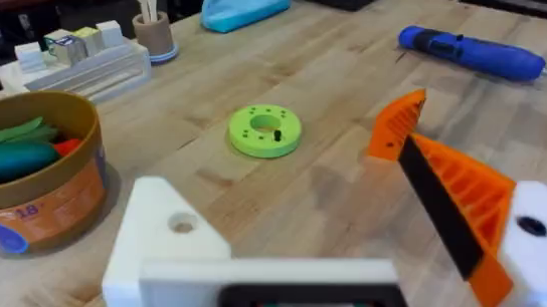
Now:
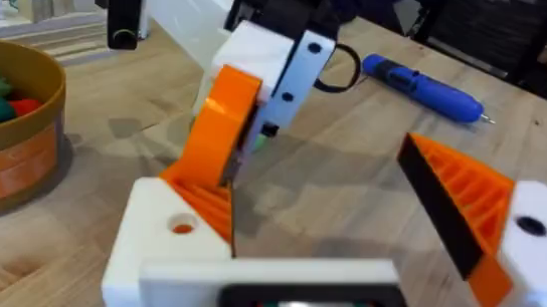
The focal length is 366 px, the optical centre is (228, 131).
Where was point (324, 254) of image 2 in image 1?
[375, 247]
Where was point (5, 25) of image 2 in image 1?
[48, 74]
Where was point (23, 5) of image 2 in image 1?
[60, 52]
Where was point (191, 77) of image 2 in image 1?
[221, 88]
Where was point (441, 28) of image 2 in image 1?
out of view
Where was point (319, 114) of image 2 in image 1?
[356, 101]
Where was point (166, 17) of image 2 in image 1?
moved
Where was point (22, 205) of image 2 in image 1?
[81, 235]
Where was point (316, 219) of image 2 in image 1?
[363, 211]
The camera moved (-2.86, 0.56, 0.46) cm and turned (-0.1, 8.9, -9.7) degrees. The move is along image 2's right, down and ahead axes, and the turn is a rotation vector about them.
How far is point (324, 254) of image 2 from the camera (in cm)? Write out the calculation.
Same point in image 1: (375, 247)
Lens distortion: small
With the camera's turn undone = (375, 247) rotated by (0.1, -8.9, 9.7) degrees = (292, 259)
Disparity in x = 292 - 324 = -32 px
Pixels from centre = 292 - 228 = 64 px
Depth = (focal length * move right - pixels from centre * move ahead) / disparity = (366 * (-2.86) - 64 * 0.46) / (-32) = (-1046.76 - 29.44) / (-32) = -1076.2 / (-32) = 33.6 cm
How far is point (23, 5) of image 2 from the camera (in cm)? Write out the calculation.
Same point in image 1: (60, 52)
Lens distortion: small
With the camera's turn undone = (60, 52) rotated by (0.1, -8.9, 9.7) degrees = (3, 10)
Disparity in x = 3 - 23 = -20 px
Pixels from centre = 3 - 228 = -225 px
Depth = (focal length * move right - pixels from centre * move ahead) / disparity = (366 * (-2.86) - (-225) * 0.46) / (-20) = (-1046.76 - (-103.5)) / (-20) = -943.26 / (-20) = 47.2 cm
